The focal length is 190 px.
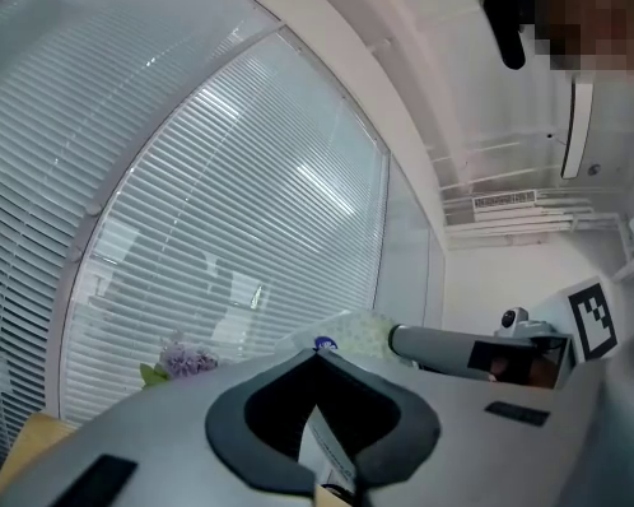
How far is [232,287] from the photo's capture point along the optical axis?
479 mm

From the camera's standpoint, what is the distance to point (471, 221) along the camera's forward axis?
2656mm

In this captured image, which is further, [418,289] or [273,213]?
[418,289]

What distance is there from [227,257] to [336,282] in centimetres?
44.2

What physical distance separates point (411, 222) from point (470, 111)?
163.7 cm

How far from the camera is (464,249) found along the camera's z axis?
104.80 inches

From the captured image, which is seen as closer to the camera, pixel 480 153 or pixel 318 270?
pixel 318 270

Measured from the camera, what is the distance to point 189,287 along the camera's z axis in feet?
1.315

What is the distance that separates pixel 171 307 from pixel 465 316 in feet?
10.251

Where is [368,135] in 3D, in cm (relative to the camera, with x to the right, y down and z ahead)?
(32.8, -75.4, 109.9)

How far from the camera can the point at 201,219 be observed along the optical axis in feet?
1.416

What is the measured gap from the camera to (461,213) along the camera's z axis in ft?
8.936

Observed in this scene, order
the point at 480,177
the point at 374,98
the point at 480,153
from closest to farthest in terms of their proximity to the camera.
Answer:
the point at 374,98
the point at 480,153
the point at 480,177

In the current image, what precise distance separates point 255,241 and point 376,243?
0.684 m

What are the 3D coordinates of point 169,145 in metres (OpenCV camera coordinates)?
(-0.361, -0.268, 0.370)

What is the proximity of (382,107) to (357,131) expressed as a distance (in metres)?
0.641

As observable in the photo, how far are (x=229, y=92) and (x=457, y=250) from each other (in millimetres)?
3408

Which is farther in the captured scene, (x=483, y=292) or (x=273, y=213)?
(x=483, y=292)

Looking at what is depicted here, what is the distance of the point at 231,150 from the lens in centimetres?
49.0

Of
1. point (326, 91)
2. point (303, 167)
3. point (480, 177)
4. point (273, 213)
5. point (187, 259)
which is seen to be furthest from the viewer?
point (480, 177)

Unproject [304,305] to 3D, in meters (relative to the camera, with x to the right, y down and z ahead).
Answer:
(-0.042, 0.178, 0.646)

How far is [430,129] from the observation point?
76.11 inches

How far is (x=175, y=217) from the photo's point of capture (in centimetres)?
38.6
